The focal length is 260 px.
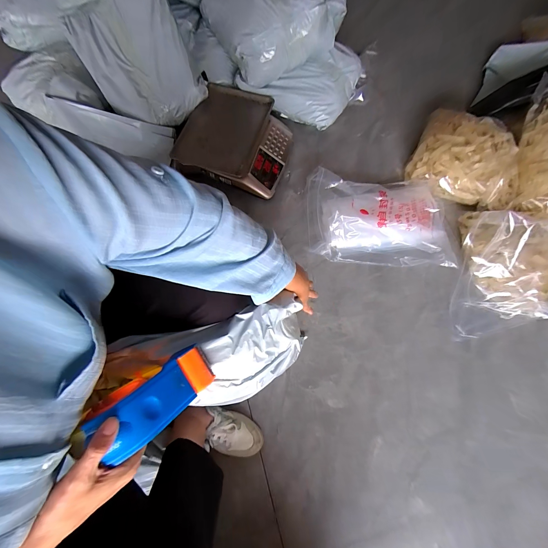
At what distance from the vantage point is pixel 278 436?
0.673m

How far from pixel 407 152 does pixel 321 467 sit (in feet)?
3.318

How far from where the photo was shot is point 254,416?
0.688m

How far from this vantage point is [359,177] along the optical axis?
37.58 inches

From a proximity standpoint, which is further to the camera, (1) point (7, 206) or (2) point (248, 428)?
(2) point (248, 428)

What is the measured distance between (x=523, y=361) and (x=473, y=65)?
1036 mm

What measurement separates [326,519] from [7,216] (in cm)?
83.6

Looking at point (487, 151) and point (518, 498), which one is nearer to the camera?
point (518, 498)

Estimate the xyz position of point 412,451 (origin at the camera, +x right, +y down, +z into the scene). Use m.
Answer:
(0.361, 0.466, 0.675)

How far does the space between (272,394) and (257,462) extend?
165 mm

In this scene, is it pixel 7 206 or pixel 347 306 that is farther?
pixel 347 306

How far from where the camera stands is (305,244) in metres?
0.859

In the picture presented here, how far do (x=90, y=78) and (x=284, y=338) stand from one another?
104.1cm

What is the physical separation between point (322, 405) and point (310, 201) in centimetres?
62.4

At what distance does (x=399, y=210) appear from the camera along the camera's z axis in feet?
2.695

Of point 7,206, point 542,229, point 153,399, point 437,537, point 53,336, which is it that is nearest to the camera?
point 7,206

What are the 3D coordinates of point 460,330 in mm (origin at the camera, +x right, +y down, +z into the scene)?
(539, 168, 762)

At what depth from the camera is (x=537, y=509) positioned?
634mm

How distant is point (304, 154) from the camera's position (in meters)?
0.966

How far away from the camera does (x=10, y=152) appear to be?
0.151 m

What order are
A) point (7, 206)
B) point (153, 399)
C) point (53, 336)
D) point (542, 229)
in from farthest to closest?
point (542, 229)
point (153, 399)
point (53, 336)
point (7, 206)

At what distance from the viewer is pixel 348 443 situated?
0.677 m

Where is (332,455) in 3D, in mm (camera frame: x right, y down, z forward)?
(152, 474, 667)
